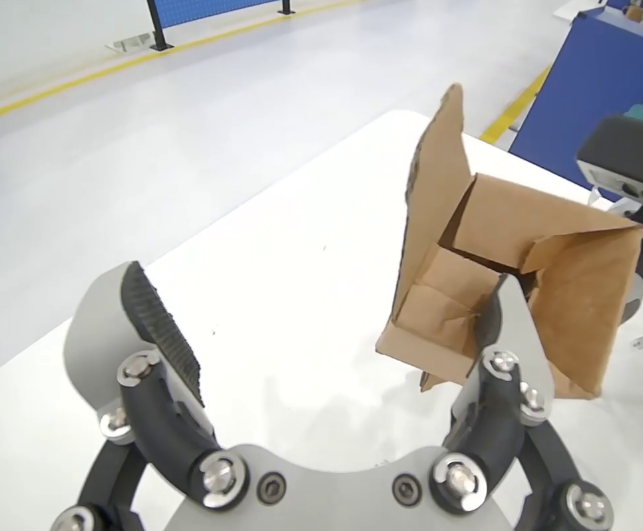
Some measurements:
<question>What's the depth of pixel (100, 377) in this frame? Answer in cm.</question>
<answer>8.2 cm, roughly.</answer>
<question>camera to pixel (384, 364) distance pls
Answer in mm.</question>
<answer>346 mm.</answer>
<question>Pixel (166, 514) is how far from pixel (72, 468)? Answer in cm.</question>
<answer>About 9.6 cm, straight-line.</answer>
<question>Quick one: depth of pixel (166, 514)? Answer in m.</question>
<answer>Somewhere near 0.259 m.</answer>
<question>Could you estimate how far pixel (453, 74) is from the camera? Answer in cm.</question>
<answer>Pixel (453, 74) sits about 236.2 cm away.</answer>
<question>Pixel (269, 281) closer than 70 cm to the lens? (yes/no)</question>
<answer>yes</answer>
